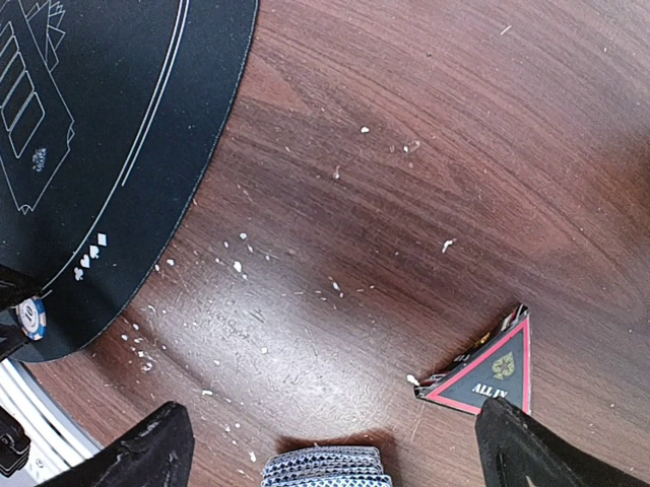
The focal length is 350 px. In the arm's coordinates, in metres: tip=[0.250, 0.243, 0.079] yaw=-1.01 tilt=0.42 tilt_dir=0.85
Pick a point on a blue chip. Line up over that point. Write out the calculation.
Blue chip: at (33, 320)
Spot straight below the gripper: (352, 352)
Gap right in the image ≈ -0.228 m
Gap up in the image ≈ -0.001 m
Image right, in the arm's axes = (cos(yaw), sin(yaw)) = (cos(-1.01), sin(-1.01)) = (0.532, -0.847)
Image up, in the arm's axes = (-sin(yaw), cos(yaw)) = (0.847, 0.532)
Move = gap right × image right + gap up × image up = -0.228 × (0.532, -0.847) + (-0.001) × (0.847, 0.532) = (-0.122, 0.193) m
New position = tip + move = (0.250, 0.243) + (-0.122, 0.193) = (0.128, 0.436) m
Distance to move = √((-0.122)² + 0.193²) = 0.228 m
Already lined up (within 0.02 m)? 0.228 ≥ 0.02, so no
